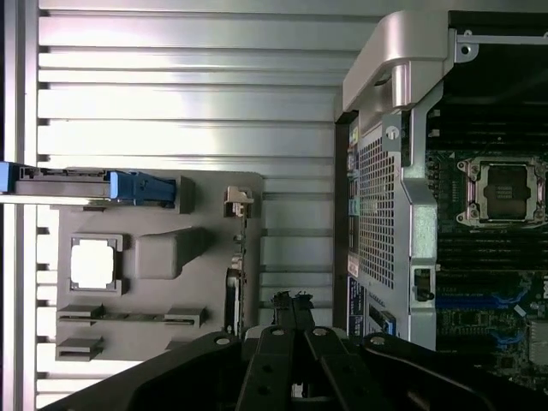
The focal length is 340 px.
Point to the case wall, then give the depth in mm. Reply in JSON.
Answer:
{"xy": [378, 196], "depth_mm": 265}

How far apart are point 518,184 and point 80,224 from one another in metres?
0.468

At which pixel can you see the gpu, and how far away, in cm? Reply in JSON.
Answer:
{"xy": [235, 265], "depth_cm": 30.1}

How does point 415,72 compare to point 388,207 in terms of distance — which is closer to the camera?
point 415,72

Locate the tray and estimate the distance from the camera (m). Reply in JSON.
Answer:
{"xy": [155, 300], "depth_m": 0.362}

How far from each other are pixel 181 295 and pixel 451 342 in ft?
0.958

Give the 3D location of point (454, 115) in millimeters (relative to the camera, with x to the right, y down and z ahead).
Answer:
(190, -99, 350)

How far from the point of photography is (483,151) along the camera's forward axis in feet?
1.157

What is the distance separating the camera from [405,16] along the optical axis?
8.07 inches

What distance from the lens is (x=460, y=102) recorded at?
1.142ft

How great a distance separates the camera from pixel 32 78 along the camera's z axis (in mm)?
368

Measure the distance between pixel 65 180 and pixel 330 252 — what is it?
259 millimetres

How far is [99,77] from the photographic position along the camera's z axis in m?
0.370

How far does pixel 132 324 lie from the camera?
361 mm

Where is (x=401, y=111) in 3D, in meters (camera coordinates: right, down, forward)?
(0.084, -0.064, 0.220)

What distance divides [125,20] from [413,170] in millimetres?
349

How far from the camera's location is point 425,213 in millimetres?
203

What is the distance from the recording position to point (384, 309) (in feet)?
0.811

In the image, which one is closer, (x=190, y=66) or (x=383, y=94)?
(x=383, y=94)

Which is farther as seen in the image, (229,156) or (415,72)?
(229,156)
